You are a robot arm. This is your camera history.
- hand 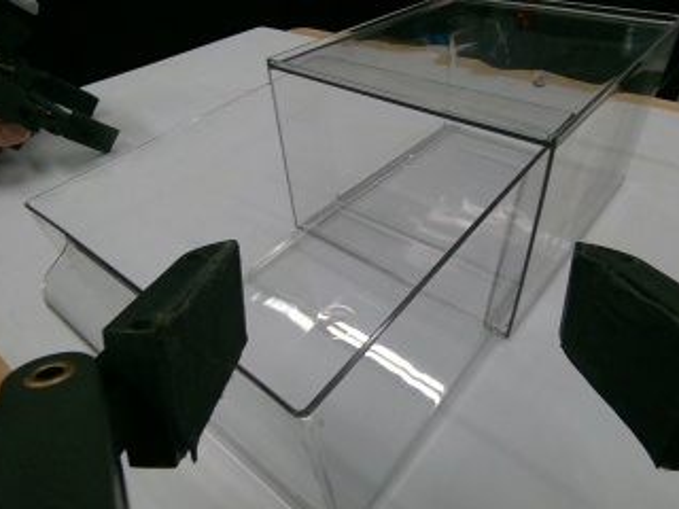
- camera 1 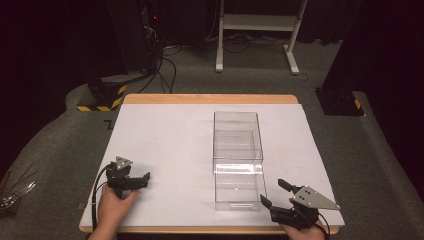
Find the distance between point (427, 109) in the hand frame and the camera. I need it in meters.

0.190

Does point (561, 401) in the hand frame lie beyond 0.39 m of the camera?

nope

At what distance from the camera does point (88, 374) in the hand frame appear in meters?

0.065

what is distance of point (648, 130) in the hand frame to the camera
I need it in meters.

0.385

